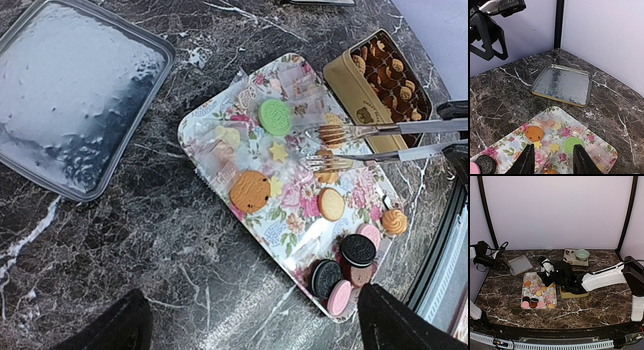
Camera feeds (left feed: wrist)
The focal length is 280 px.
**Question:** gripper to the silver lid located at (x=80, y=86): go left or go right?
**Answer:** Left, no doubt.

**Question:** With 0.2m more along my pointing direction, would I still be short of the gold tin located at (x=346, y=86)? (Y/N)
**Answer:** Y

**Question:** Please state the horizontal and vertical adjustment that aligns the gripper's axis with the gold tin located at (x=346, y=86).
**Answer:** 0.133m to the right and 0.033m up, roughly.

**Question:** I need to point straight at the flowery tray located at (x=195, y=130). How much left/right, how much up/down?
**Answer:** 0.056m to the left and 0.007m up.

